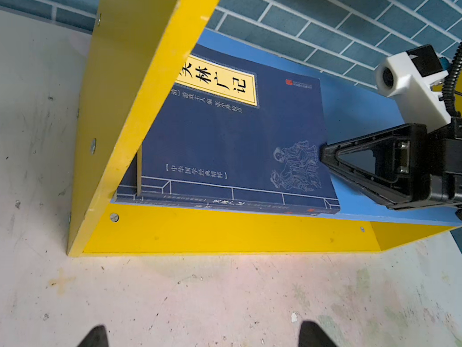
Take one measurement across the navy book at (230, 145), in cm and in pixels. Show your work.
Real span: about 13.2 cm
Endpoints: (226, 209), (237, 58)
Span in the image = sqrt((237 - 226)^2 + (209 - 58)^2) = 151 px
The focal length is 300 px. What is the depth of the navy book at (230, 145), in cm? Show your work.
Depth = focal length * real span / span in the image = 300 * 13.2 / 151 = 26.2 cm
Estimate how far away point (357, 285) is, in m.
0.472
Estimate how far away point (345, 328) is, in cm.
42.2
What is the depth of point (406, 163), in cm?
24.8
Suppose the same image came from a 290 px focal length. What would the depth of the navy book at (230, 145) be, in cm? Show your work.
Depth = focal length * real span / span in the image = 290 * 13.2 / 151 = 25.4 cm
